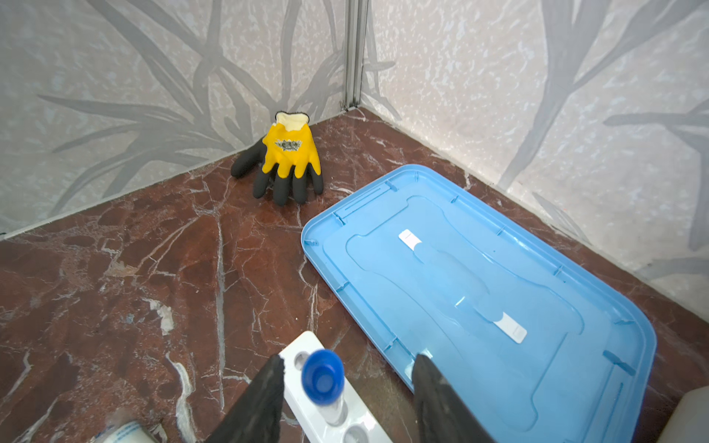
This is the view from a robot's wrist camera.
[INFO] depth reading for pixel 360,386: 23.0 cm
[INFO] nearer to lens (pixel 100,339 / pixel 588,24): pixel 100,339
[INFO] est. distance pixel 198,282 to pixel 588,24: 52.8 cm
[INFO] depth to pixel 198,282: 28.8 cm
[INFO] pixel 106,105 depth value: 36.9 cm
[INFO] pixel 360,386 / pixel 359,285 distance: 9.4 cm
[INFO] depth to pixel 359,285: 28.8 cm
